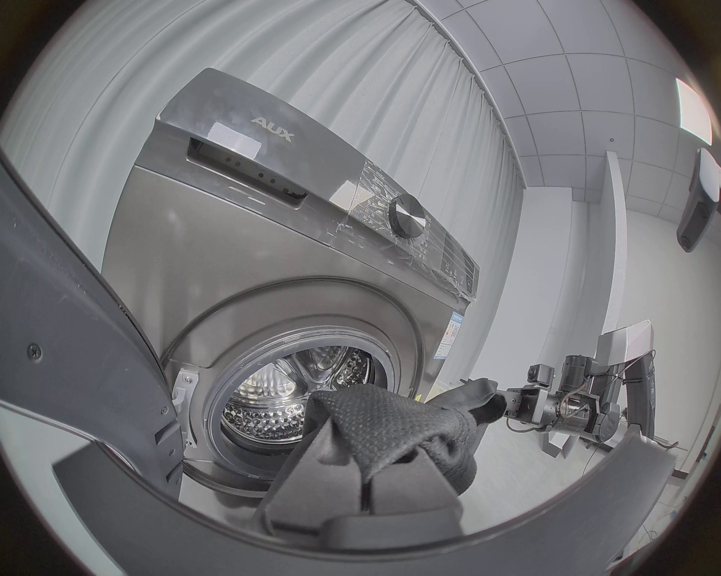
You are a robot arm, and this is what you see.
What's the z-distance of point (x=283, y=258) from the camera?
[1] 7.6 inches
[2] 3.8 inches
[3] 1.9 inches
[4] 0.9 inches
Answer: 1
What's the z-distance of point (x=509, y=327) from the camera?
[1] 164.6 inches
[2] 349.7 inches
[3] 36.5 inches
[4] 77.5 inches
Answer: 4
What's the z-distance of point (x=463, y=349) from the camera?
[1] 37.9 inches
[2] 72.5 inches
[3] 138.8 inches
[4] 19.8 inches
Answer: 2
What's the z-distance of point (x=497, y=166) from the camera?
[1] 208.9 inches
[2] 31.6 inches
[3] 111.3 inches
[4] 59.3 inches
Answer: 4
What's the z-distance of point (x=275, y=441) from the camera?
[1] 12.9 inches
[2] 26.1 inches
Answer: 1
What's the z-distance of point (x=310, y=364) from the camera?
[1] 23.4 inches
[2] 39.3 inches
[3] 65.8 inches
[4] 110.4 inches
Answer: 1
